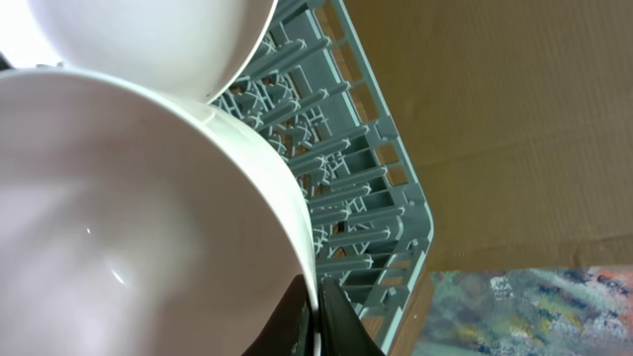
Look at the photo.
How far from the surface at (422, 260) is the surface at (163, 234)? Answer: Looks like 30cm.
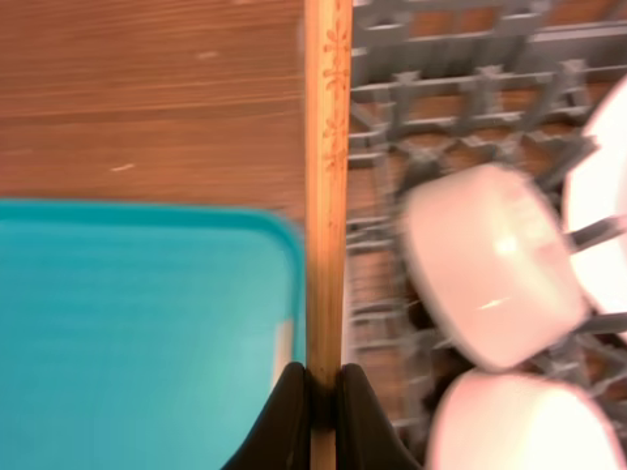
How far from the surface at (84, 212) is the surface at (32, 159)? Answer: Looks like 8cm.
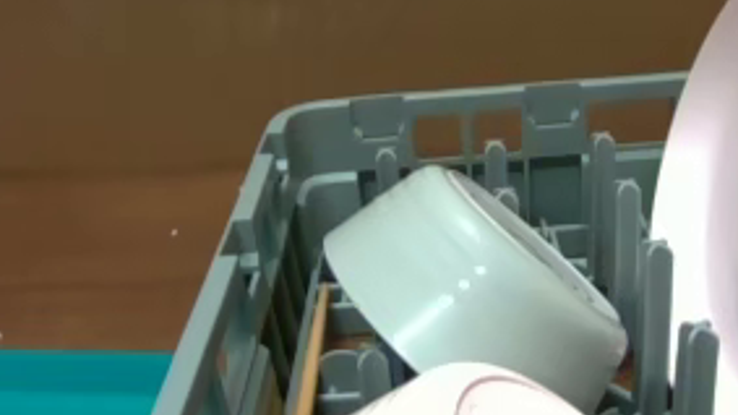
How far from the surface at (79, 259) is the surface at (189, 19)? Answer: Looks like 18cm.
